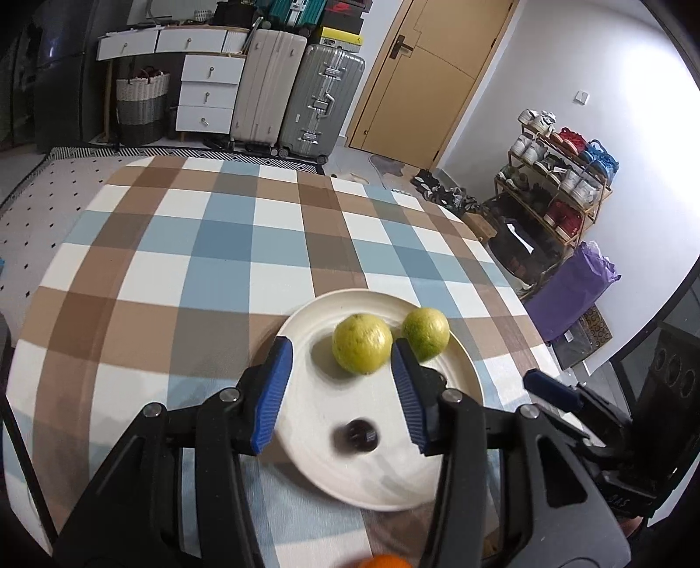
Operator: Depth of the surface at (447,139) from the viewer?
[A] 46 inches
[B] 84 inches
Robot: [B]
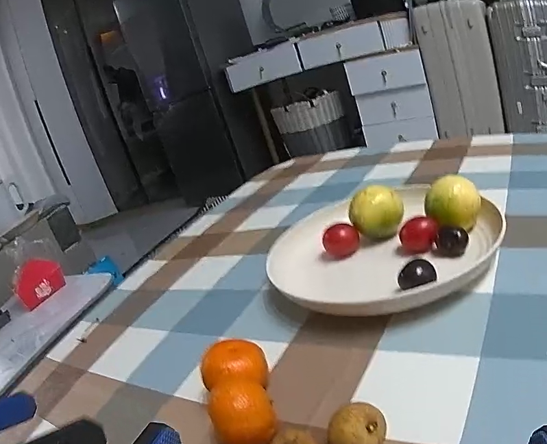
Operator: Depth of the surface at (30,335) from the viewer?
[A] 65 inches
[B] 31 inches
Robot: [B]
